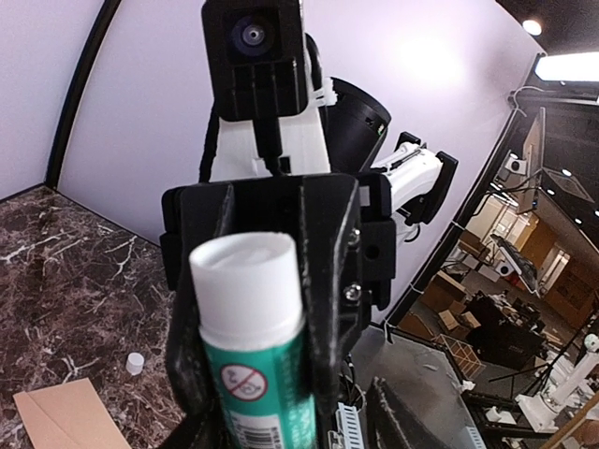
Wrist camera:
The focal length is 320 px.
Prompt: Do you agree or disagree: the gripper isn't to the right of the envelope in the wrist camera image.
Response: Disagree

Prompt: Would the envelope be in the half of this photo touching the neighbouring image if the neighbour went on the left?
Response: Yes

